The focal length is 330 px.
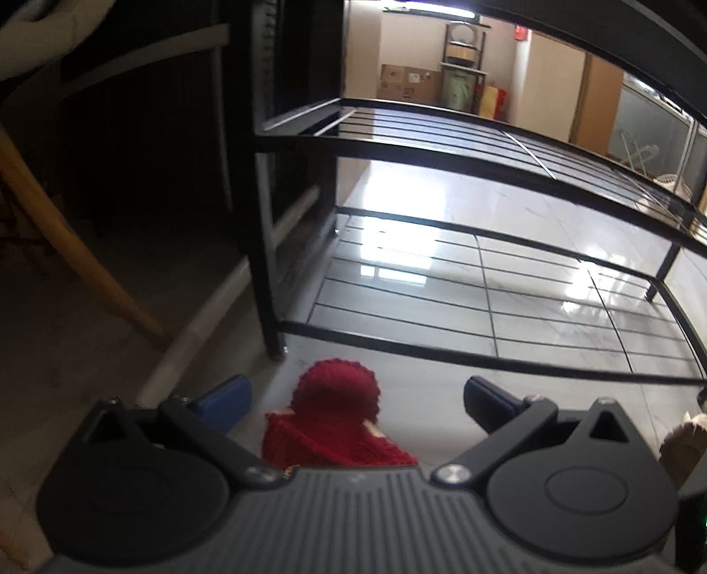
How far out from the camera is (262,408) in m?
0.333

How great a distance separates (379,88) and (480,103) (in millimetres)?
842

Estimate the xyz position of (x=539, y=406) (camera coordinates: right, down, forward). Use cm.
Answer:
(5.6, 3.2, 8.4)

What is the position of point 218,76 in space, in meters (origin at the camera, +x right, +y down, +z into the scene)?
(-0.171, -0.281, 0.312)

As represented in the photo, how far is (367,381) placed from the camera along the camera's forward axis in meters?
0.344

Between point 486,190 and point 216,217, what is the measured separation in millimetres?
760

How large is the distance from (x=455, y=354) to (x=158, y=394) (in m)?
0.302

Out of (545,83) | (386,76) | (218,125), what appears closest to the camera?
(218,125)

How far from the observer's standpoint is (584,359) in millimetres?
401

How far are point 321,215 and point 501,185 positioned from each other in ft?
2.258

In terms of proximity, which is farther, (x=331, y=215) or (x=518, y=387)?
(x=331, y=215)

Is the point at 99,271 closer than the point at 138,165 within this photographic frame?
Yes

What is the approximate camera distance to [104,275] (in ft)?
0.854

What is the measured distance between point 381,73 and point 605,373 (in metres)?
2.673

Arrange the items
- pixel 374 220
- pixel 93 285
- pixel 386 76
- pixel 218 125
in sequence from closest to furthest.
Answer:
pixel 93 285 < pixel 218 125 < pixel 374 220 < pixel 386 76

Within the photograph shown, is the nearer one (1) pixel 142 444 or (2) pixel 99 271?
(1) pixel 142 444

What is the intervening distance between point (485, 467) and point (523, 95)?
2635mm

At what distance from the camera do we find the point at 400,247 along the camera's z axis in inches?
23.00

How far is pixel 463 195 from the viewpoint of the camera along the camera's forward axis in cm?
81.6

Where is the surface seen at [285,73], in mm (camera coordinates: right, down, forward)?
(-112, -365, 425)

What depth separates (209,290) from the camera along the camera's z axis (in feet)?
1.531

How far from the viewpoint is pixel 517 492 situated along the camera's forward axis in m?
0.049

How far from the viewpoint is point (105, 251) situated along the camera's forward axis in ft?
1.800
